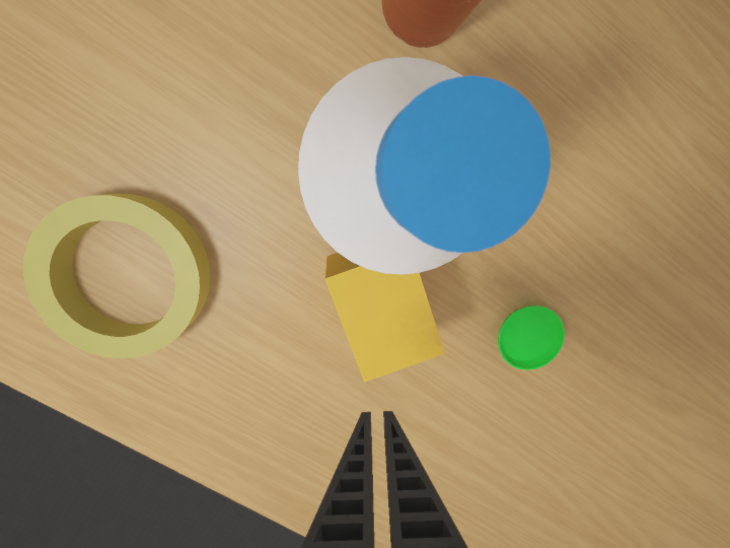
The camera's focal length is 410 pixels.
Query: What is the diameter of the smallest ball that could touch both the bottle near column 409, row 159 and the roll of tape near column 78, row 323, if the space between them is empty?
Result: 8.8 cm
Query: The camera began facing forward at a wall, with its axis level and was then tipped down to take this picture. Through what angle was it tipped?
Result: 76°
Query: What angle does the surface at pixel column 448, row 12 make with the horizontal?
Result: 90°
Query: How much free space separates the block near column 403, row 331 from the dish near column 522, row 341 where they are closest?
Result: 5.8 cm
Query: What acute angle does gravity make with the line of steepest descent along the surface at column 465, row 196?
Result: 90°
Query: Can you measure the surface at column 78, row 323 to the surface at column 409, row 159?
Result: 28.0 cm
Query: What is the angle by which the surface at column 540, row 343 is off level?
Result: 0°
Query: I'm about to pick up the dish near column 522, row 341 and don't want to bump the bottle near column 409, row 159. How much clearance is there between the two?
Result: 11.2 cm
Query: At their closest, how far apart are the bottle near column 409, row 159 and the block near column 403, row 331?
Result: 0.9 cm
